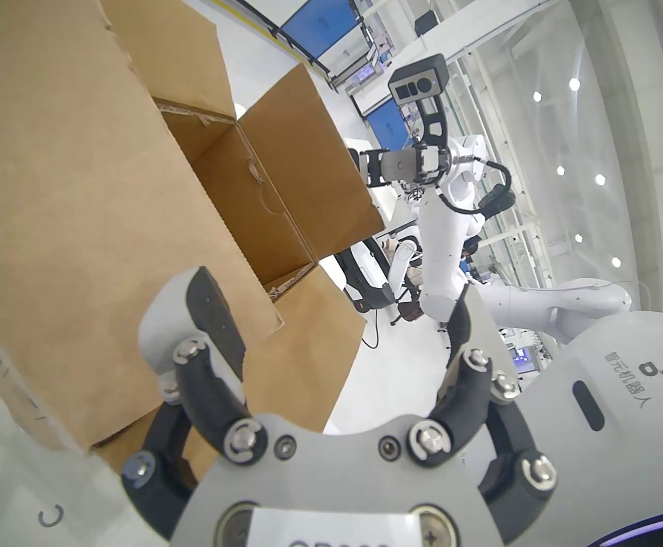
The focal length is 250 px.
Question: Where along the depth axis is the dull grey metal plate seen at [332, 467], counting from the camera? No need to be exact. Reply in plain English.
Answer: Depth: 5 centimetres.

Question: the spot at [577, 262] or the spot at [296, 132] nearer to camera
Reply in plain English.
Answer: Should be the spot at [296, 132].

Question: So how far away from us is the spot at [494, 19] in this picture? No need to be exact. Reply in plain English.
Answer: I'd say 398 centimetres.

